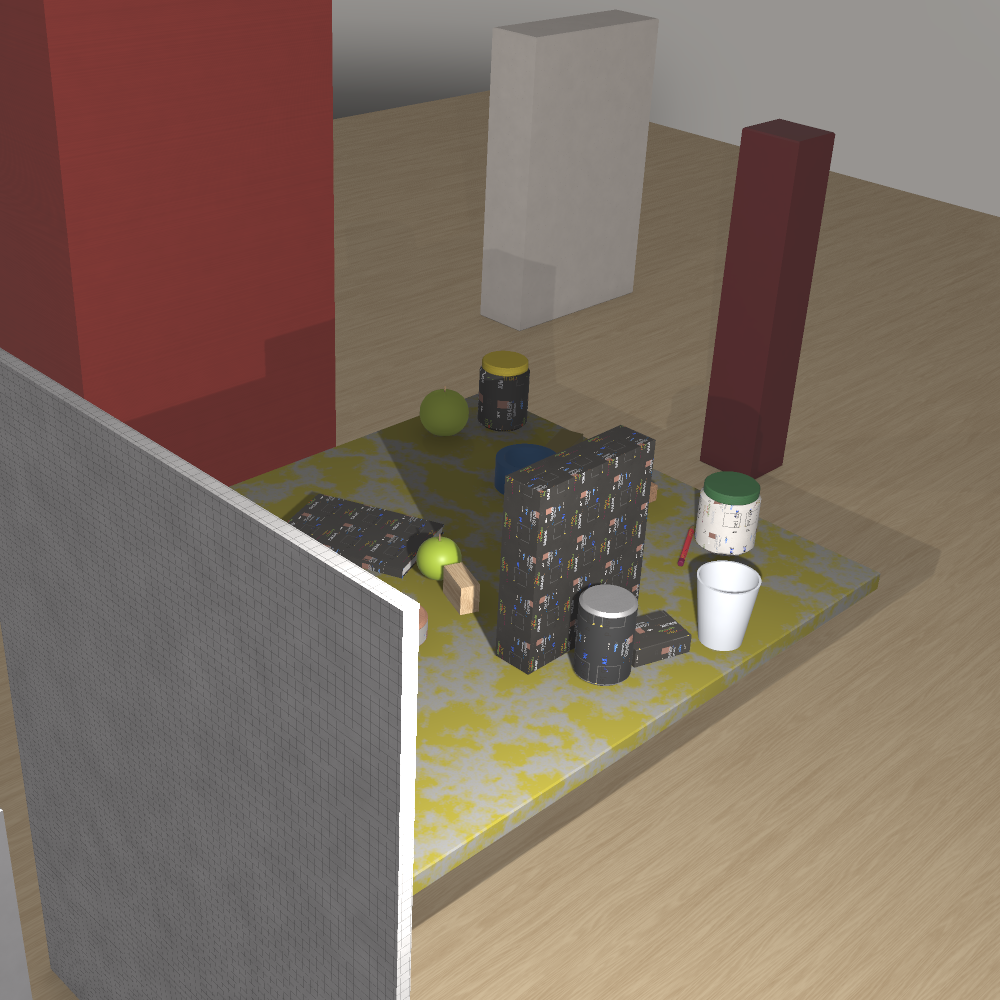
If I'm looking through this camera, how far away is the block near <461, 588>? 6.3 ft
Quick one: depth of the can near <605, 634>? 5.8 ft
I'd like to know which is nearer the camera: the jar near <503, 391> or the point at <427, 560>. the point at <427, 560>
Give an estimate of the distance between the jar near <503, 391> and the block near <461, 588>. 1.9 ft
